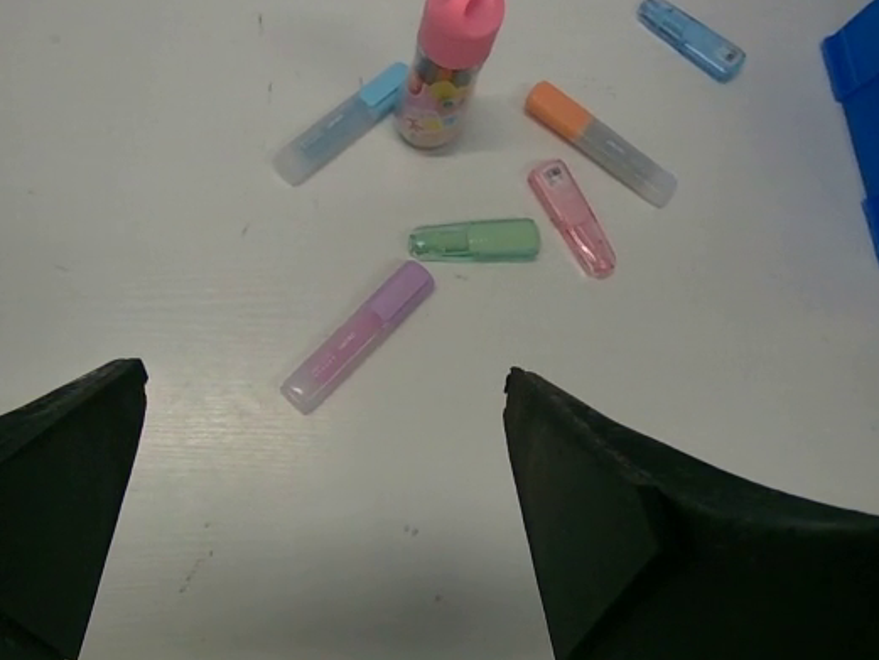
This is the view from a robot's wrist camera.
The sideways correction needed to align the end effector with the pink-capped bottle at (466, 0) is 2.5 inches to the right.
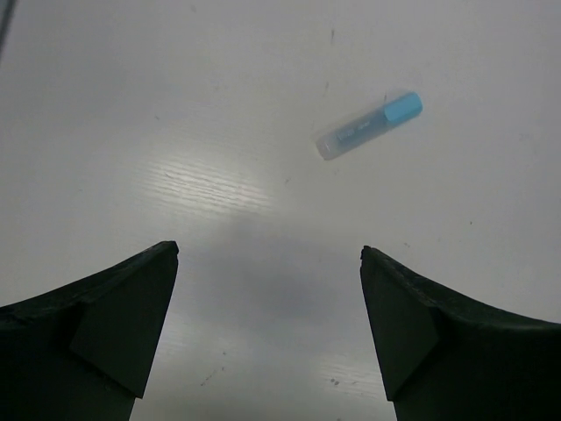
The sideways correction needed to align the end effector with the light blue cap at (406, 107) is 5.2 inches to the right.
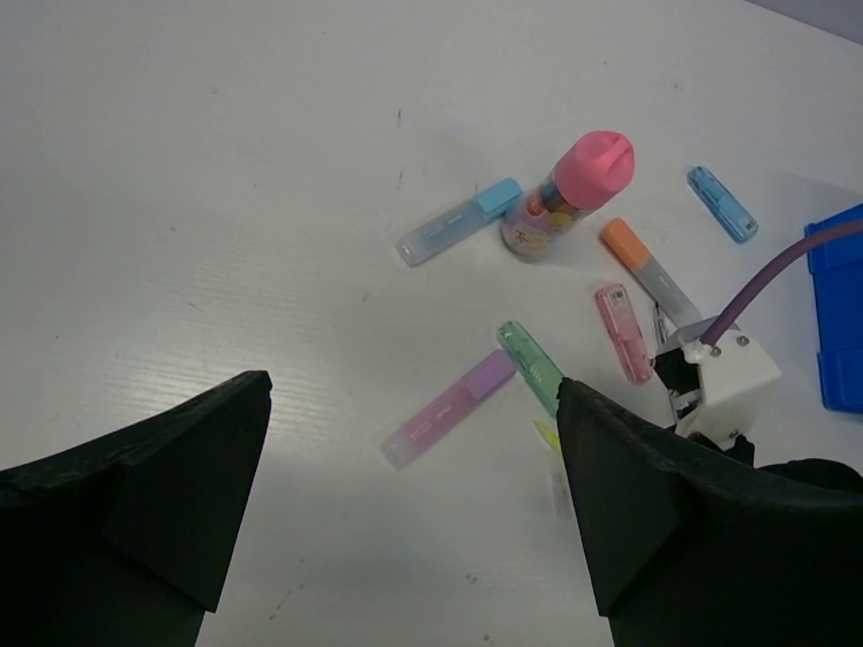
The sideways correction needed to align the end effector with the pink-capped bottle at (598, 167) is 4.1 inches to the right.
